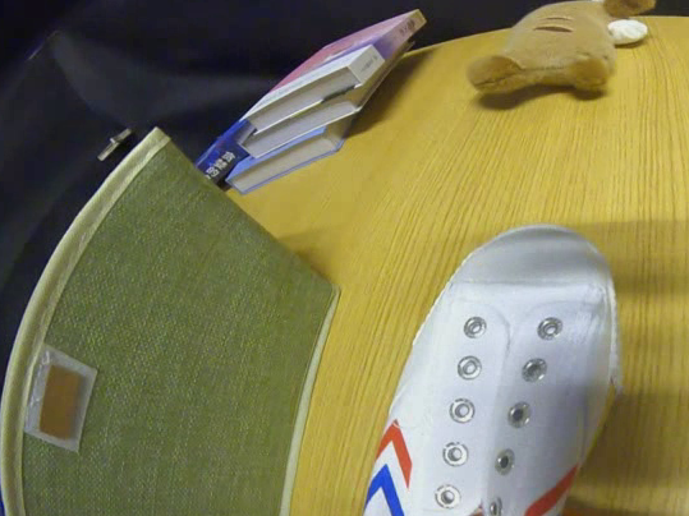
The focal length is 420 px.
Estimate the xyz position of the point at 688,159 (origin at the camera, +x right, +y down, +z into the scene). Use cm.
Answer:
(20.0, -8.8, 19.5)

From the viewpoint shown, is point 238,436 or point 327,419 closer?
point 238,436

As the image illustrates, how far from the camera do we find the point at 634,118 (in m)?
0.246

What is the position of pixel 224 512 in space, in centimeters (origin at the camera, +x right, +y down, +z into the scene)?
(-8.3, 14.5, 18.7)

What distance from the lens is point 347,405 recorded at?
0.241 metres

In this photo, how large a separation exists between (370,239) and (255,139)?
0.254m

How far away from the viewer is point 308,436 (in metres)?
0.247

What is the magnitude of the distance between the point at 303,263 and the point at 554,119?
8.94 inches

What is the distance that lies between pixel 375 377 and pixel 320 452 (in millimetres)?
65

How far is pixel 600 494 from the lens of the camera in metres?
0.120

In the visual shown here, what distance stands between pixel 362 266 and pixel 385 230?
37mm

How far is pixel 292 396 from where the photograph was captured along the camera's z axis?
9.88 inches

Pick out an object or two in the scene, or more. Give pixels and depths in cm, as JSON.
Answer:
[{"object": "plush toy", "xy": [556, 51], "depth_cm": 28.2}, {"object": "green fabric storage box", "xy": [177, 386], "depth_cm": 19.2}]

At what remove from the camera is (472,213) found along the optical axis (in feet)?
0.897

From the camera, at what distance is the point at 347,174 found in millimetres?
425

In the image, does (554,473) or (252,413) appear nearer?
(554,473)

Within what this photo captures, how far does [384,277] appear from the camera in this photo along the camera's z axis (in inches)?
11.34

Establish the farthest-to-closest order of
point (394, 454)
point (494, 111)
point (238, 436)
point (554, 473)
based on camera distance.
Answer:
1. point (494, 111)
2. point (238, 436)
3. point (394, 454)
4. point (554, 473)
